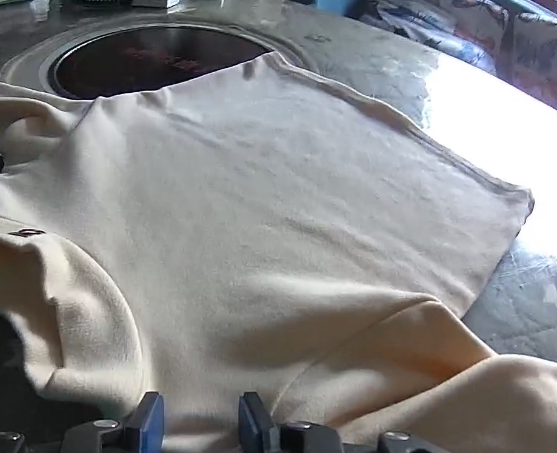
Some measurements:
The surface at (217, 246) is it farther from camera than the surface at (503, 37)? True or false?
false
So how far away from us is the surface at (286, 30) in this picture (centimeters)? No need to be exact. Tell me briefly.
The surface at (286, 30) is at a depth of 54cm.
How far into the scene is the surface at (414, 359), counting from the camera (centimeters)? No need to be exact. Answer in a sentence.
The distance between the camera and the surface at (414, 359) comes out to 20cm.
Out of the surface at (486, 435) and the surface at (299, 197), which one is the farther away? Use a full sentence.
Seen from the camera, of the surface at (486, 435) and the surface at (299, 197) the further one is the surface at (299, 197).
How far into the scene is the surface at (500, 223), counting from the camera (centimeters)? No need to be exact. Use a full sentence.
The estimated depth of the surface at (500, 223) from the camera is 30cm.
